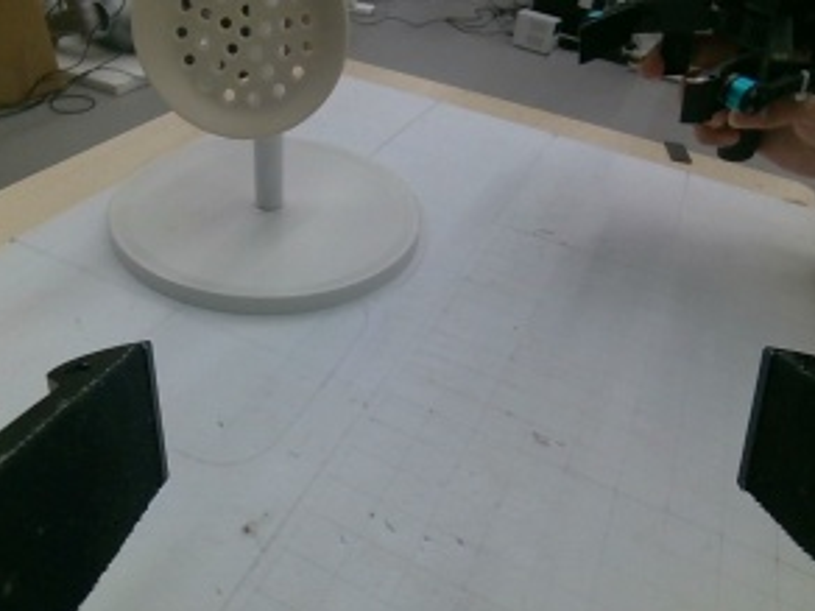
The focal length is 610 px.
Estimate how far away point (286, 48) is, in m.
0.301
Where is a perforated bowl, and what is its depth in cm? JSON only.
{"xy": [241, 57], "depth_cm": 29.4}
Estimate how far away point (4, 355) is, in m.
0.305
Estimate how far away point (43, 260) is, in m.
0.370
